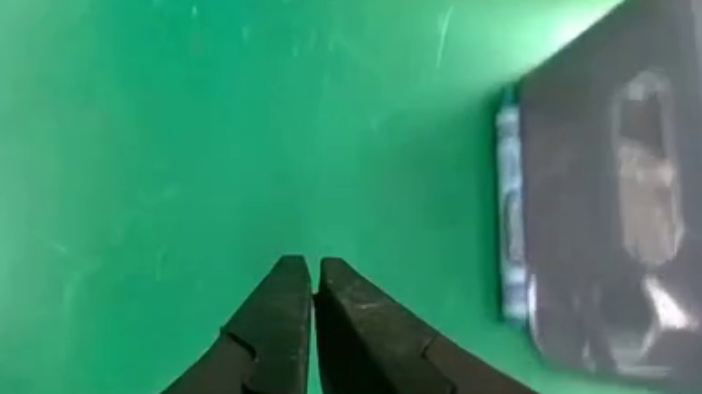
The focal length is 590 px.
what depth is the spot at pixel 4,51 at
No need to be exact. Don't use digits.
seven inches

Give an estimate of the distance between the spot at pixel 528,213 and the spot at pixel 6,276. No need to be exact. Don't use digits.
seven inches

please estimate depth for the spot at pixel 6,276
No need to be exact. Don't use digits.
six inches

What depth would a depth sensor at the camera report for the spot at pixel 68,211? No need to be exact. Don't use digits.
seven inches

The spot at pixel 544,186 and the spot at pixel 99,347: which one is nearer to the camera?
the spot at pixel 99,347

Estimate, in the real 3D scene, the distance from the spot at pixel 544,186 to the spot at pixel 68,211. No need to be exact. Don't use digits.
six inches

